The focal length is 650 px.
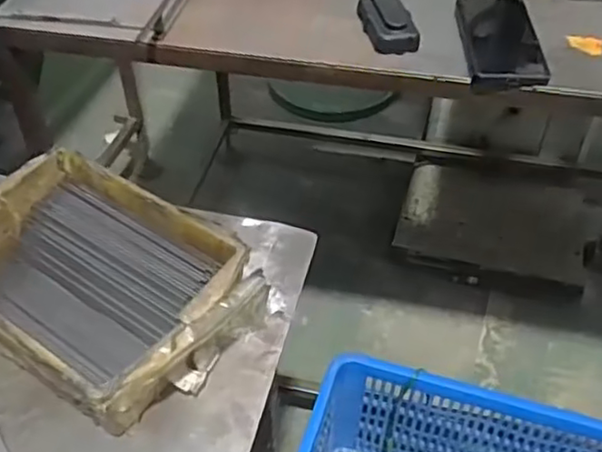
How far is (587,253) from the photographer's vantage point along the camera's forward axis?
1.539m

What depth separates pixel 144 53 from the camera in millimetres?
757

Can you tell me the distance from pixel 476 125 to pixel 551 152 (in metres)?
0.200

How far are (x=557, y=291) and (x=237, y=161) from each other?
91.3 centimetres

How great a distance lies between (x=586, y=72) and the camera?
699mm

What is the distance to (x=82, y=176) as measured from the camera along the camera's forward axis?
2.122 feet

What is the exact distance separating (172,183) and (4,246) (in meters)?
1.123

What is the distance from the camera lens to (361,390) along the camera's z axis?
1062mm

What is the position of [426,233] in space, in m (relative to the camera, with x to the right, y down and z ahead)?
(0.306, 0.019, 1.591)

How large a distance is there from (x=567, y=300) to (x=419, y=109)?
791 mm

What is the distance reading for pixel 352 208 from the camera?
1.730 metres

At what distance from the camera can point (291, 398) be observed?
46.99 inches

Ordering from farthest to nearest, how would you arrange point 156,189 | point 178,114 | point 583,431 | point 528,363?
point 178,114
point 156,189
point 528,363
point 583,431

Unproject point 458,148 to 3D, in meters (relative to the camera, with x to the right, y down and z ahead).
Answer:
(0.419, -0.205, 1.747)

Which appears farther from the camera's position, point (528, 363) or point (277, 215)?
point (277, 215)

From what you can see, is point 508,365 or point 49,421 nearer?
point 49,421

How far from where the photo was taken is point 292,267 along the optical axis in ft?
2.074

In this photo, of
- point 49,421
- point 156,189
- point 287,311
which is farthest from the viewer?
point 156,189

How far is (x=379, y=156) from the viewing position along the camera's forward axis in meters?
1.837

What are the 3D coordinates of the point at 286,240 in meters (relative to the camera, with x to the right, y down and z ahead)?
(-0.015, 0.015, 0.657)

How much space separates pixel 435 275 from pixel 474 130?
0.423m

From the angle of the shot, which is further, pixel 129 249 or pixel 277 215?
pixel 277 215

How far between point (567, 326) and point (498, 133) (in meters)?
0.525
